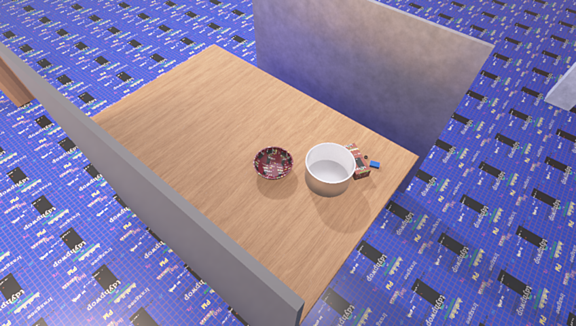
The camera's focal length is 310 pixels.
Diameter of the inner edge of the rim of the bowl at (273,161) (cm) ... 14 cm
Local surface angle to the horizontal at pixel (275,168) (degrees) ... 0°
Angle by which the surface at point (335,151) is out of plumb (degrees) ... 1°
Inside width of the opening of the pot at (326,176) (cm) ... 16 cm
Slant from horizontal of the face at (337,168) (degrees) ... 0°
